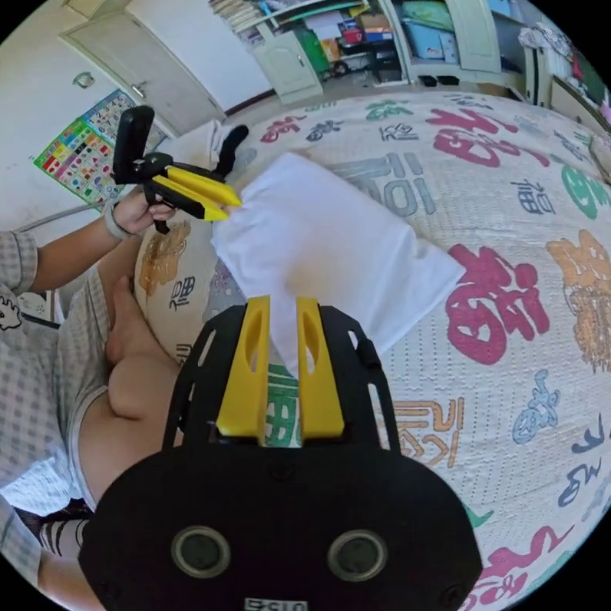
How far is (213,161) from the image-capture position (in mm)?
364

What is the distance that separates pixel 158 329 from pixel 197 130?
453 mm

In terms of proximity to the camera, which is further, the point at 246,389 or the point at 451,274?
the point at 451,274

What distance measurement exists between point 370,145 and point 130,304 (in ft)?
1.694

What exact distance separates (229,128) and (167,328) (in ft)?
1.505

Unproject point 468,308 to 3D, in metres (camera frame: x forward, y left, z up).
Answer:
(0.160, -0.143, -0.003)

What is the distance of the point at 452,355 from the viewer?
0.153m

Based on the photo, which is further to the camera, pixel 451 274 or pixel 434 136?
pixel 434 136

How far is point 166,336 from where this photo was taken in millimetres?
284

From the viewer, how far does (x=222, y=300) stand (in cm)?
25.5

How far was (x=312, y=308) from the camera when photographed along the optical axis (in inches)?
4.22

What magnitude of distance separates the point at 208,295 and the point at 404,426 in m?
0.266

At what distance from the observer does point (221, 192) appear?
0.225 metres

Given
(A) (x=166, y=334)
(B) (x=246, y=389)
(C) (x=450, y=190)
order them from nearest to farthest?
(B) (x=246, y=389) < (C) (x=450, y=190) < (A) (x=166, y=334)

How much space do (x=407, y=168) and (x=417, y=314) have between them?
0.191m

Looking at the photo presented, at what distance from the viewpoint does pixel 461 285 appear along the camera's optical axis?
0.550 feet

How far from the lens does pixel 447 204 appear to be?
195 millimetres

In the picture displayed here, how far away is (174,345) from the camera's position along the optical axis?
26.9 cm

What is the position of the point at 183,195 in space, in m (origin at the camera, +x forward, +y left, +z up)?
(0.197, 0.134, 0.124)

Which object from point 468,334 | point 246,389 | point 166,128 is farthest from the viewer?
point 166,128

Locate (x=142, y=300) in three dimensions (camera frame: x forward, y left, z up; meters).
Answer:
(0.358, 0.329, 0.009)

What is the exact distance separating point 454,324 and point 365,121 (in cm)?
36.3
